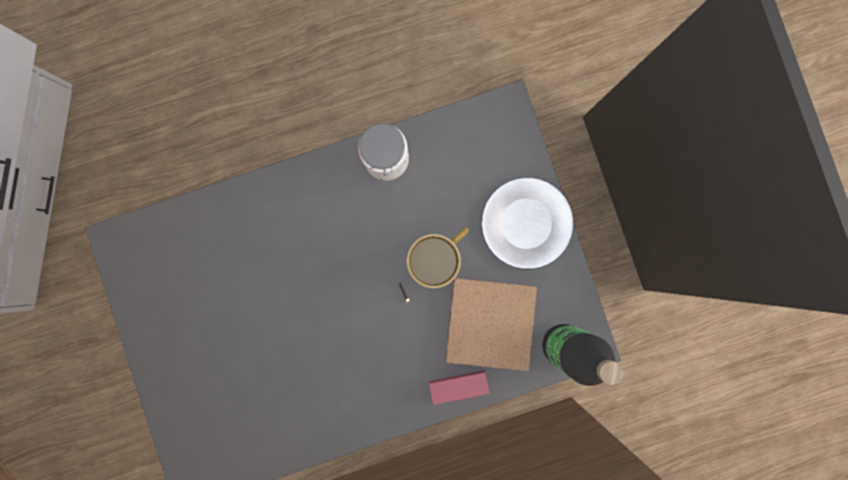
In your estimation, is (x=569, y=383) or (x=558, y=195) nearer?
(x=558, y=195)

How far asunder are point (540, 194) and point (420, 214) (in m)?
0.216

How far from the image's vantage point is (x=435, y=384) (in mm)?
1139

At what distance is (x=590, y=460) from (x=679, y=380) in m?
0.680

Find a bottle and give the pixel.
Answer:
[581,355]

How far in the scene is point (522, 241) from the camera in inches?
46.10

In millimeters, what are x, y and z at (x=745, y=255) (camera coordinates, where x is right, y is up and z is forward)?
(623, -30, 1276)

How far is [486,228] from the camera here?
3.811 ft

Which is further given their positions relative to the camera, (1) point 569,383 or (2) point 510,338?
(1) point 569,383

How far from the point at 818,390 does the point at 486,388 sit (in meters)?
1.357

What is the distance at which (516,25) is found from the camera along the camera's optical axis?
199.9cm

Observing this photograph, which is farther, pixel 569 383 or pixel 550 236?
pixel 569 383

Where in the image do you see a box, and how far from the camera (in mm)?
[491,324], 1145 mm

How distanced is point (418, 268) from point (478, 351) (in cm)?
17.9

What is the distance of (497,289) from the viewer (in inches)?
45.16

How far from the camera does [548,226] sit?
3.845 ft

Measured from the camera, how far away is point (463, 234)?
3.582 ft

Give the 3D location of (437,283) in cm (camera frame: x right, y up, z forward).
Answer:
(2.4, -7.7, 116.8)

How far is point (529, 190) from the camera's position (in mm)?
1168
